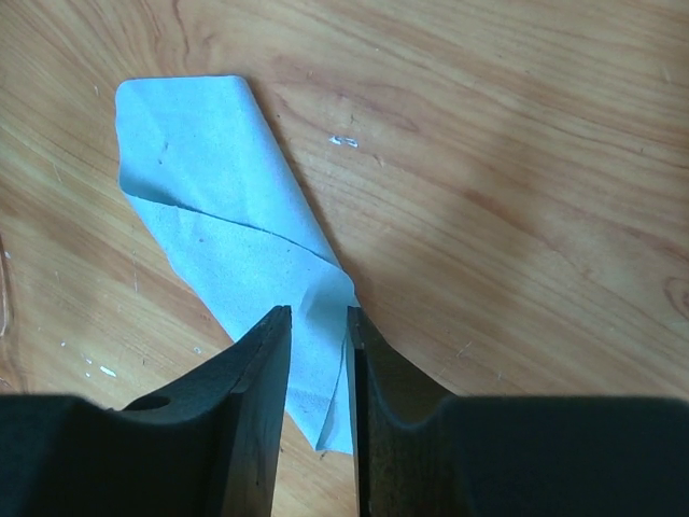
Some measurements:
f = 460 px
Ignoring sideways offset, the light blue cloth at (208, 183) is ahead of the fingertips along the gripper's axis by 0.041 m.
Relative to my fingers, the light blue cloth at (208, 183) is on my left.
